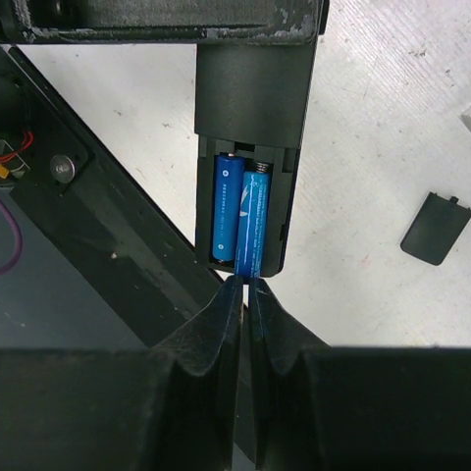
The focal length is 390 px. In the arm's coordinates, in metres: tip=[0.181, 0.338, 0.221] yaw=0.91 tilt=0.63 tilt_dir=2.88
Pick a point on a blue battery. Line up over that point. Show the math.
Blue battery: pixel (229, 167)
Spot straight below the gripper: (312, 188)
Gap right in the picture ≈ -0.006 m
Gap up in the picture ≈ 0.044 m
Picture right, in the arm's axes = (cos(yaw), sin(yaw)) = (cos(0.91), sin(0.91)) = (0.614, 0.790)
Picture up, in the arm's axes = (-sin(yaw), cos(yaw)) = (-0.790, 0.614)
Move = gap right × picture right + gap up × picture up = -0.006 × (0.614, 0.790) + 0.044 × (-0.790, 0.614) = (-0.038, 0.022) m
Target = tip + move = (0.181, 0.338) + (-0.038, 0.022) = (0.143, 0.360) m
Distance to move = √((-0.038)² + 0.022²) = 0.044 m
Lined up before the move (within 0.02 m)? 0.044 ≥ 0.02, so no
